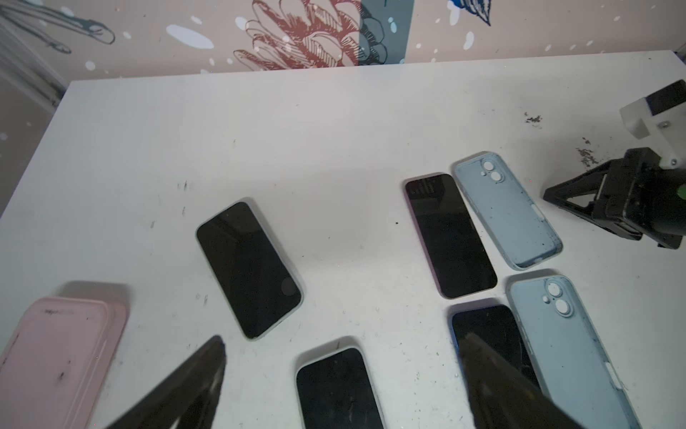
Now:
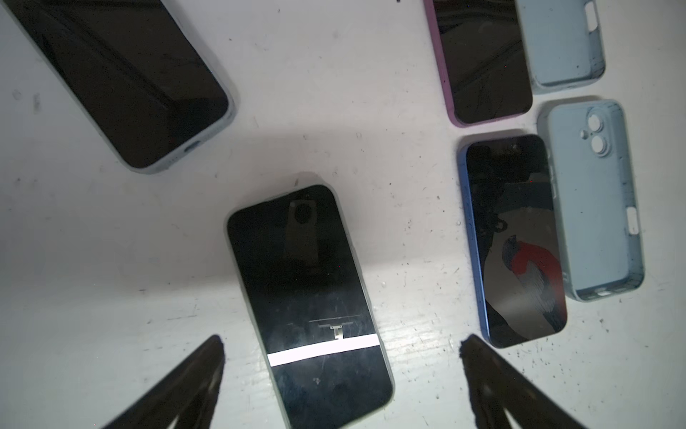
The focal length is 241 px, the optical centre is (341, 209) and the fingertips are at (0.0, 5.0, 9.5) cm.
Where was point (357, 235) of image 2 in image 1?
[379, 384]
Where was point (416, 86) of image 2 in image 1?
[413, 273]
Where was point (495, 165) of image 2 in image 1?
[476, 326]
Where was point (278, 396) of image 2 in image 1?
out of view
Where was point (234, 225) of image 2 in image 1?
[300, 377]
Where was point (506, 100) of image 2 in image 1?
[477, 279]
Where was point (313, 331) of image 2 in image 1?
out of view
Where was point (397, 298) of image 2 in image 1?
out of view
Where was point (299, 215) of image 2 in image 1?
[339, 369]
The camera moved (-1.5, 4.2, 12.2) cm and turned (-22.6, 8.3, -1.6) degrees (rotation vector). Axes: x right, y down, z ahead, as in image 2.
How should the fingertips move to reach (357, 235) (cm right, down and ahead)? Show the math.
In image 1: (379, 384)
Lens distortion: small, but non-square pixels can throw off triangulation
Depth ≈ 17.2 cm
Right of the camera ≈ 1.1 cm
Down from the camera ≈ 1.7 cm
From the fingertips = (right, down, depth) - fingertips = (1.1, 1.7, 17.2) - (0.0, 5.0, 9.5) = (1.1, -3.3, 7.7) cm
If I closed now, would that point be between the fingertips? no
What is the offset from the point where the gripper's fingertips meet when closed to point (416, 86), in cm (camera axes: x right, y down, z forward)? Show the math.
In image 1: (413, 273)
Lens distortion: small, but non-square pixels can throw off triangulation
Depth ≈ 18.3 cm
Right of the camera ≈ 5.7 cm
Down from the camera ≈ -8.8 cm
From the fingertips = (right, down, depth) - fingertips = (5.7, -8.8, 18.3) - (0.0, 5.0, 9.5) = (5.7, -13.8, 8.8) cm
If I closed now, would that point be between the fingertips? no
